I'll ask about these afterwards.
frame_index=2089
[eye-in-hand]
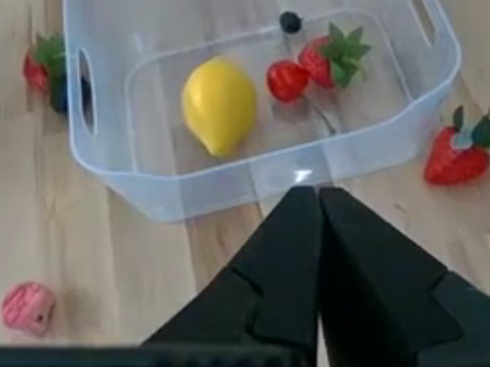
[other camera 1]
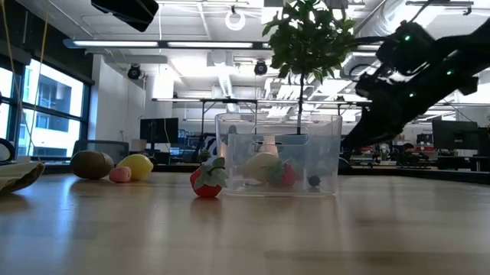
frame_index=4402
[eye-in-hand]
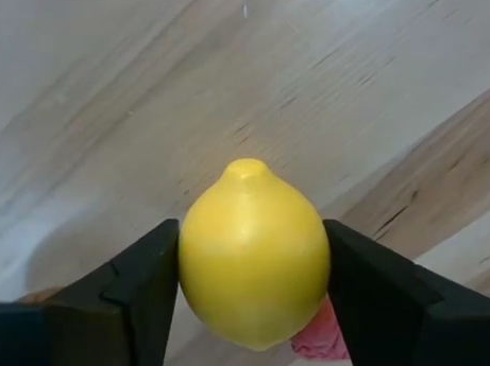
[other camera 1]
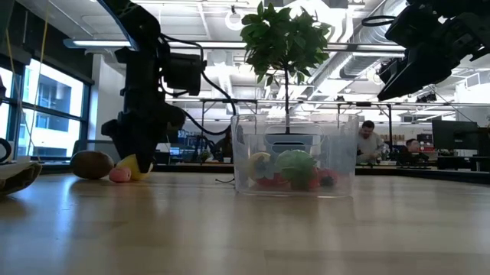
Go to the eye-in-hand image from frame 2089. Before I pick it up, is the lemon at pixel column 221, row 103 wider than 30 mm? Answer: yes
